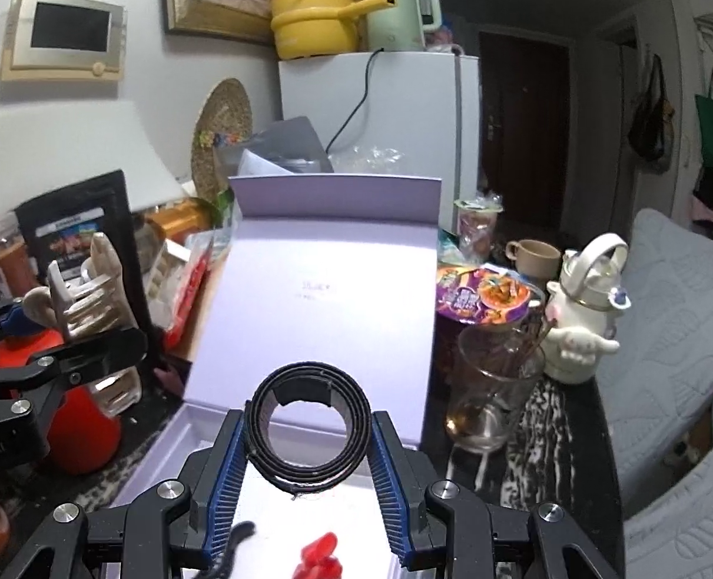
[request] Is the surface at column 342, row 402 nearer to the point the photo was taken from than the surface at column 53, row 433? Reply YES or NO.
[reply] YES
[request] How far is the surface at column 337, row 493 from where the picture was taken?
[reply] Looks like 28.4 cm.
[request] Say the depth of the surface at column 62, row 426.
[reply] Roughly 23.8 cm from the viewpoint.
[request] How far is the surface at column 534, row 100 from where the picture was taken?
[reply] Roughly 283.5 cm.
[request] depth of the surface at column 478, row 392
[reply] Looks like 29.6 cm.
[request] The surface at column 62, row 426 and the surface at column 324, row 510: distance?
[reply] Close to 25.9 cm.
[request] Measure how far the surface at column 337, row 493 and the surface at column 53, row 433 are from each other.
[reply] Around 28.1 cm.
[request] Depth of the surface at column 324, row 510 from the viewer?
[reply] Maybe 26.8 cm.
